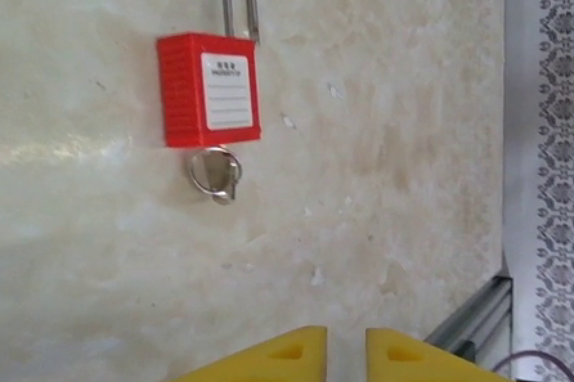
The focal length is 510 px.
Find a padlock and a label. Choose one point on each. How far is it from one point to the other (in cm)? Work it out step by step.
Padlock: pixel (206, 68), depth ≈ 20.1 cm
Label: pixel (227, 86), depth ≈ 21.0 cm
Gap across the image ≈ 0.8 cm
Depth gap = 21.0 - 20.1 = 0.9 cm
Total distance = sqrt(gap across the image^2 + depth gap^2) = sqrt(0.8^2 + 0.9^2) = 1.2 cm
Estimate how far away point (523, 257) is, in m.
0.751
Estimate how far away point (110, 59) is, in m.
0.186
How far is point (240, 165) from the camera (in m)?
0.246
